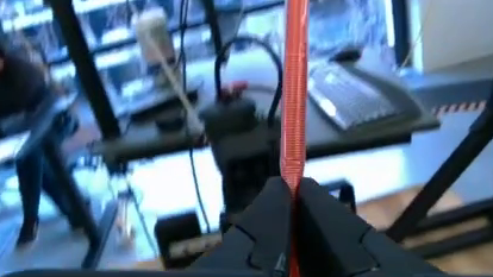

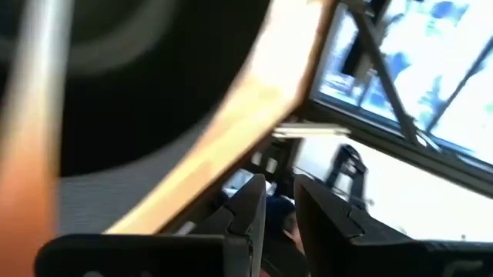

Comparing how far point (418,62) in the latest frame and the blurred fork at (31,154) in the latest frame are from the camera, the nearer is the blurred fork at (31,154) in the latest frame.
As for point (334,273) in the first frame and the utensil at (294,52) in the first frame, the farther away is the utensil at (294,52) in the first frame.
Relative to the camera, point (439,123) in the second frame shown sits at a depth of 2.2 metres.
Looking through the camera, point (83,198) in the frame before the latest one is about 2.2 metres away.
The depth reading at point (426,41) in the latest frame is 2.1 metres.
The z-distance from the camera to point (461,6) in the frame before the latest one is 2.9 metres.
